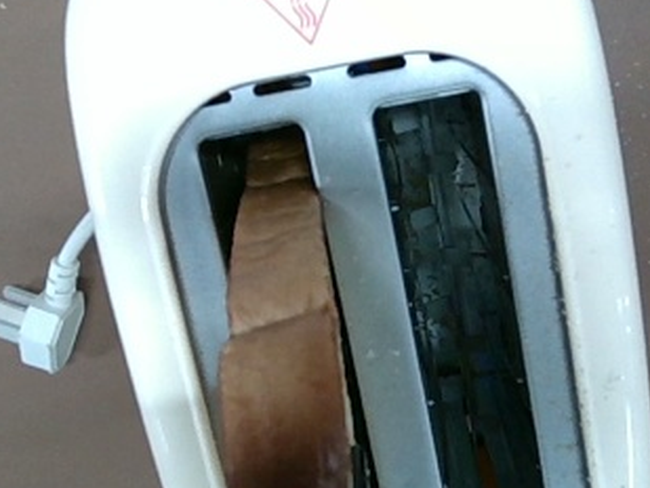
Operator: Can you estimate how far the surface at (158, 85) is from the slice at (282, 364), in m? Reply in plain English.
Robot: The surface at (158, 85) lies at a distance from the slice at (282, 364) of about 0.078 meters.
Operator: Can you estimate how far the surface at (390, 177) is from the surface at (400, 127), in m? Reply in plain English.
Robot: The surface at (390, 177) lies at a distance from the surface at (400, 127) of about 0.012 meters.
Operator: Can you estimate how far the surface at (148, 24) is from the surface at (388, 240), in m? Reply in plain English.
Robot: The surface at (148, 24) lies at a distance from the surface at (388, 240) of about 0.075 meters.
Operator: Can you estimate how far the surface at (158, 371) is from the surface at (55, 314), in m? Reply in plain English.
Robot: The surface at (158, 371) lies at a distance from the surface at (55, 314) of about 0.162 meters.
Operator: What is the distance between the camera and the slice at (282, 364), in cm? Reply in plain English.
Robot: The camera sees the slice at (282, 364) at a depth of 13.6 centimeters.
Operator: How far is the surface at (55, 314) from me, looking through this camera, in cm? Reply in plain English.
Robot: The z-distance from the camera to the surface at (55, 314) is 35.0 centimeters.
